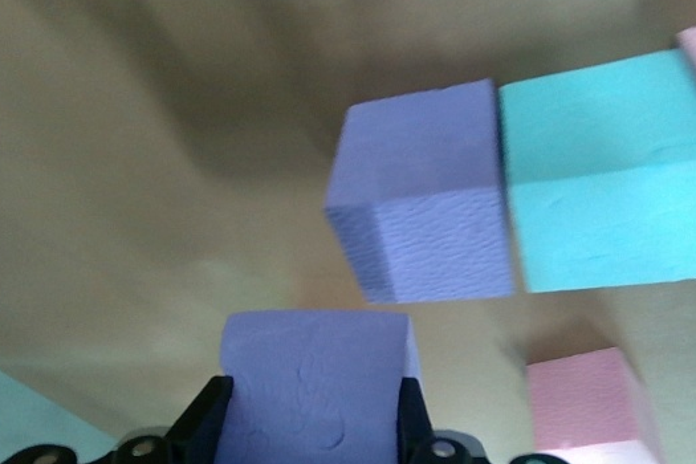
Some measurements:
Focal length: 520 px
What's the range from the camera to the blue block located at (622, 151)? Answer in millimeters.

about 157 millimetres

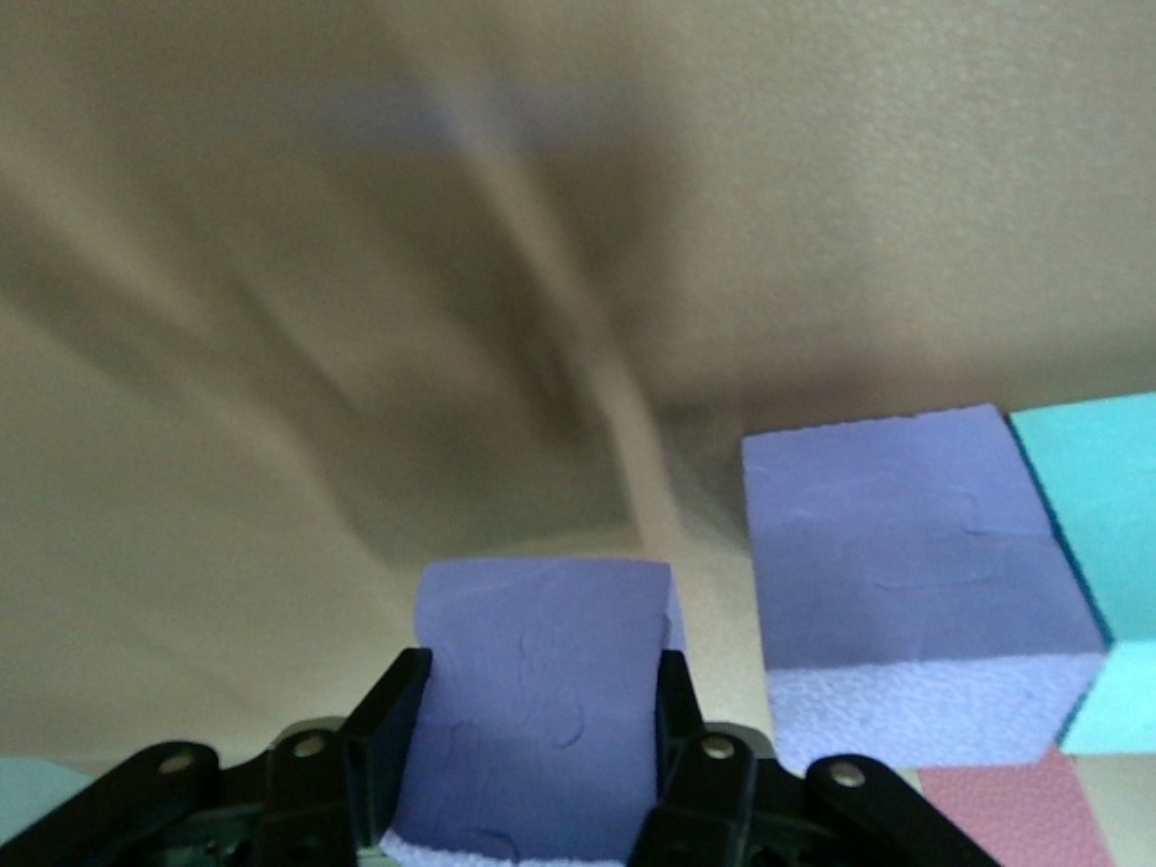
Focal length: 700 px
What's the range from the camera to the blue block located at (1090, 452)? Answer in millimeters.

about 151 millimetres

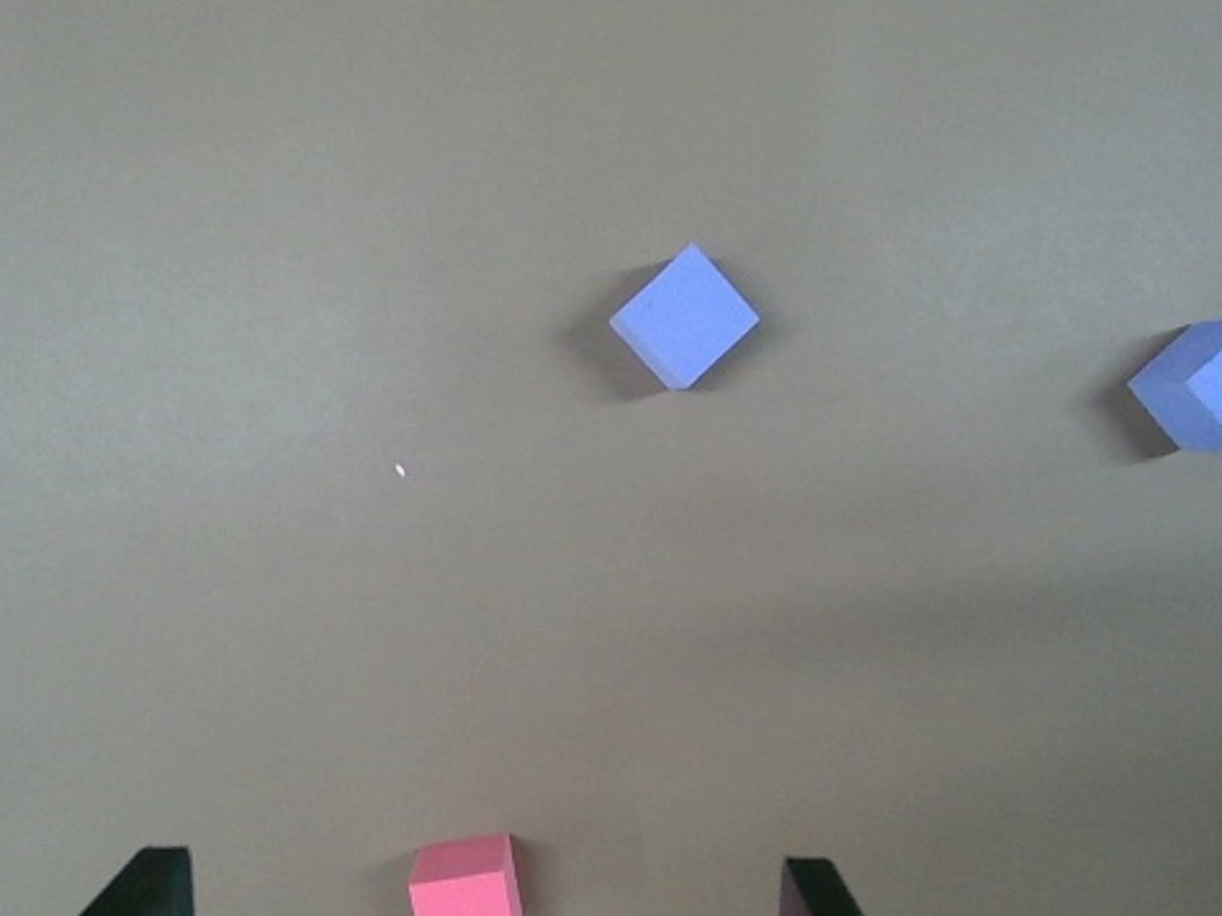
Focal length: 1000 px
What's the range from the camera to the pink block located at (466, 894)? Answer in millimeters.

about 619 millimetres

